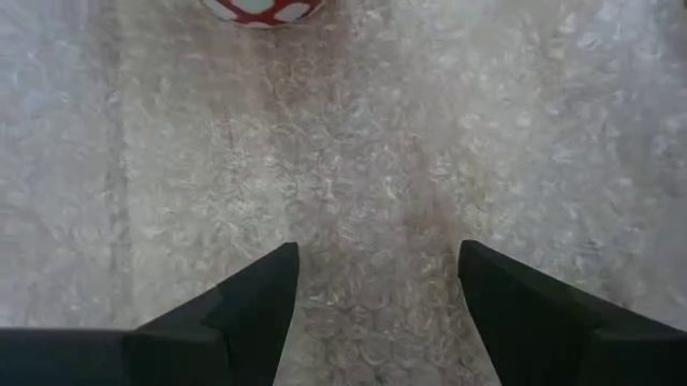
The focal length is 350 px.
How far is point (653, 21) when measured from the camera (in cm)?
15.3

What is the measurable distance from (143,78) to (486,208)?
132mm

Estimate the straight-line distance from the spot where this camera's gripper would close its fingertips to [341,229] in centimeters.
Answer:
1.4

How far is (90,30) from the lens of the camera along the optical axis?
0.427 feet

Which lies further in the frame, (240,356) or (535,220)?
(535,220)

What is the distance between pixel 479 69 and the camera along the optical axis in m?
0.139

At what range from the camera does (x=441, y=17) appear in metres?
0.145

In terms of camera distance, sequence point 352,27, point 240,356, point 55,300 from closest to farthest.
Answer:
point 240,356, point 55,300, point 352,27

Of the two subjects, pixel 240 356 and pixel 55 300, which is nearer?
pixel 240 356

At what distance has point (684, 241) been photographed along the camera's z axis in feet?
0.407

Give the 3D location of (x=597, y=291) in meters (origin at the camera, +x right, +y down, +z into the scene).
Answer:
(0.086, 0.033, 0.116)

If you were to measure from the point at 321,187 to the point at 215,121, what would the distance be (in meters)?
0.045

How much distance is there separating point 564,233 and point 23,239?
17.8 centimetres

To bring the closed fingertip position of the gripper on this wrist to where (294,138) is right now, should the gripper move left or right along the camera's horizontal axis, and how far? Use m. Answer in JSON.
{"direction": "left", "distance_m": 0.028}

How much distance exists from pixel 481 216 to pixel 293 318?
0.236ft

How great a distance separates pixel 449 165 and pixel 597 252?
59mm

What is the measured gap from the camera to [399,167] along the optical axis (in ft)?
0.405

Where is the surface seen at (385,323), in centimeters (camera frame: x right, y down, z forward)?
(1.3, 4.0, 10.8)

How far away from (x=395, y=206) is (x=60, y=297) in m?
0.107

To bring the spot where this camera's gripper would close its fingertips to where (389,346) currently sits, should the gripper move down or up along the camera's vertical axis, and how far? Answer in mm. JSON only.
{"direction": "down", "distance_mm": 28}

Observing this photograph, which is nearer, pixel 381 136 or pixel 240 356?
pixel 240 356

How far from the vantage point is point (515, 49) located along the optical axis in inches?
5.63

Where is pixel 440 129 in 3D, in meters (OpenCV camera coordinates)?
(0.036, -0.024, 0.129)

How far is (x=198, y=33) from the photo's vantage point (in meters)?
0.133

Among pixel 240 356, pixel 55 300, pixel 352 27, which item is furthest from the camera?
pixel 352 27

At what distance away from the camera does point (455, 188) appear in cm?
12.3

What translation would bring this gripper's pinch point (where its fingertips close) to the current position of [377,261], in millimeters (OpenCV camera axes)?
(0, 3, 4)
